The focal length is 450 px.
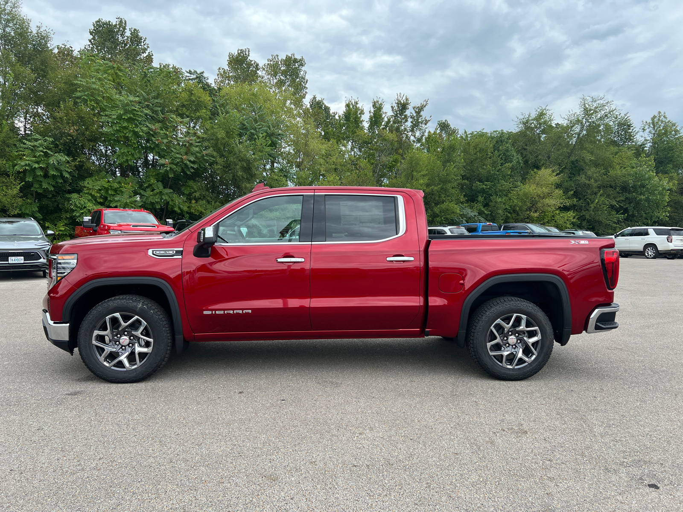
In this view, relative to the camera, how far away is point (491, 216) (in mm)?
43250

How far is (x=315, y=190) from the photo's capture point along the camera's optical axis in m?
4.50

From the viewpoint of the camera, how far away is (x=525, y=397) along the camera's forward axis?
391 cm

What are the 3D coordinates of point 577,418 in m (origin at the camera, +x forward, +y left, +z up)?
(3.47, -1.84, -1.27)

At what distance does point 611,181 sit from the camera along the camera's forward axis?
45.7 meters

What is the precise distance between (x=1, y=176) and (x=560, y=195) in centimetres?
4266

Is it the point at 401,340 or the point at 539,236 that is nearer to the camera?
the point at 539,236

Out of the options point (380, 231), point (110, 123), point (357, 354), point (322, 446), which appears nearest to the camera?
point (322, 446)

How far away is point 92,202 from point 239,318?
70.7 feet

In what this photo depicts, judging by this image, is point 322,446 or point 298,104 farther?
point 298,104

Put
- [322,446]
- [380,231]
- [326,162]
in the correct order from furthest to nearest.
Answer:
1. [326,162]
2. [380,231]
3. [322,446]

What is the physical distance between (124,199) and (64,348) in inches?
815

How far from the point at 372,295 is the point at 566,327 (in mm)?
1945

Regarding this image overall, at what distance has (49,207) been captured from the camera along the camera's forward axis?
2264cm

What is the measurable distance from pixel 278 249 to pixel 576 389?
3.06 m

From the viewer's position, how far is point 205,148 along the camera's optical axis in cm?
2564

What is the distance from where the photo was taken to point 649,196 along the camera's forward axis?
4453 centimetres

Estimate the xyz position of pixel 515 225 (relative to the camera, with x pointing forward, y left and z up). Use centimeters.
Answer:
(2469, -962, 172)

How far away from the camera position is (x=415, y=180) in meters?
35.9

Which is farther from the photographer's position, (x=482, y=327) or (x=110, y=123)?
(x=110, y=123)

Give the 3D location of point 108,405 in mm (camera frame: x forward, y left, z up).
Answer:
(3666, 1920, -1235)

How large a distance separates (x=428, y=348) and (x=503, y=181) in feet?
136

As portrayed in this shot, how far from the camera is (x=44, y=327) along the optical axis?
421 centimetres
